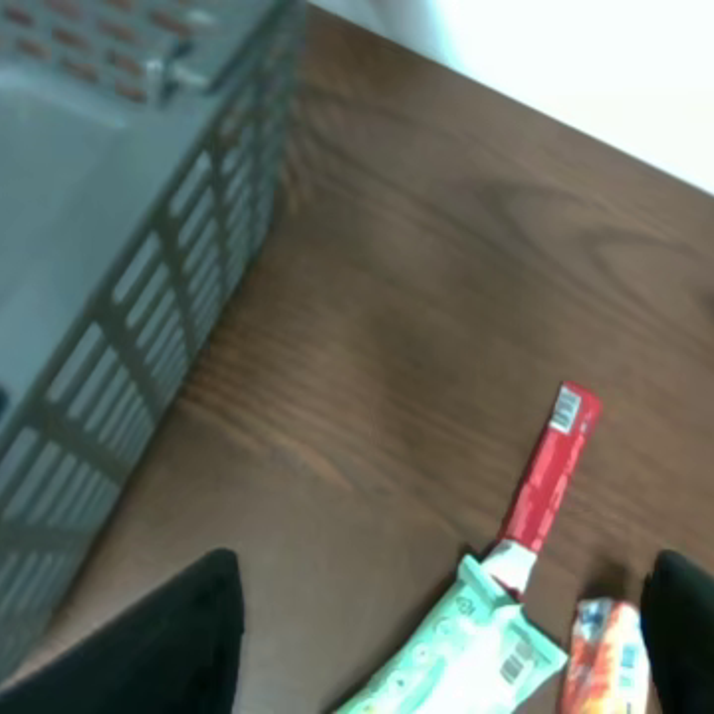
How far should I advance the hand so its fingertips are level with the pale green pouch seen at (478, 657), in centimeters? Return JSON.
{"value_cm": 19}
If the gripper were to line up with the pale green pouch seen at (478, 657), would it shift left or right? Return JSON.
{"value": "right"}
